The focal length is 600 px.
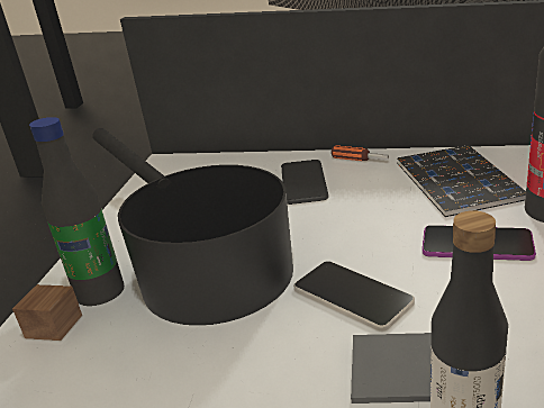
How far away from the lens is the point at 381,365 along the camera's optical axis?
1.984 feet

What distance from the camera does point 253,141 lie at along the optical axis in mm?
1177

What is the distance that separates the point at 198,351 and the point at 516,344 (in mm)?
348

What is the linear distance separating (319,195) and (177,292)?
0.332 m

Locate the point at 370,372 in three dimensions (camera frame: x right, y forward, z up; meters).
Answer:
(0.100, 0.599, -0.172)

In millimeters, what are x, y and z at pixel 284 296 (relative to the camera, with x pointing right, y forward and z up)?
(17, 745, -114)

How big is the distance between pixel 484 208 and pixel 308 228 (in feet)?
0.878

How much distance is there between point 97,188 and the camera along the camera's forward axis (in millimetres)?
2576

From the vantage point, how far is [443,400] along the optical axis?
1.538ft

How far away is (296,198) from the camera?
0.951m

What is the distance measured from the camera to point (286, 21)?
1053mm

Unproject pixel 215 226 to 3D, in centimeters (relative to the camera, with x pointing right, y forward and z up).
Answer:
(-7.9, 87.4, -3.2)

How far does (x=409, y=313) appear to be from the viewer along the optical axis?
0.682 metres

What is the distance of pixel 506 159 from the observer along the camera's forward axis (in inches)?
39.53

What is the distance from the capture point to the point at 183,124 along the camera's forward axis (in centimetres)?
118.8
